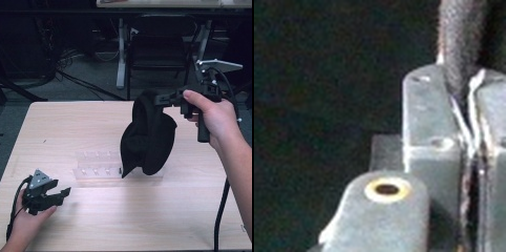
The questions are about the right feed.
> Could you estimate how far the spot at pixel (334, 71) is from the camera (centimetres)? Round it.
Approx. 136 centimetres.
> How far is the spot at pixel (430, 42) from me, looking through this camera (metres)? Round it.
Approx. 1.46 metres.
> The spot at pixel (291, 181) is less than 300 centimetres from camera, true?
Yes.
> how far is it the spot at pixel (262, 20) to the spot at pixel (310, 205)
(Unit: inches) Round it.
Approx. 20 inches.
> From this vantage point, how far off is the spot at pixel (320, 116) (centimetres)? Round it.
Approx. 138 centimetres.
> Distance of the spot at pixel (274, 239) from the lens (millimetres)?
Approx. 1435 millimetres.
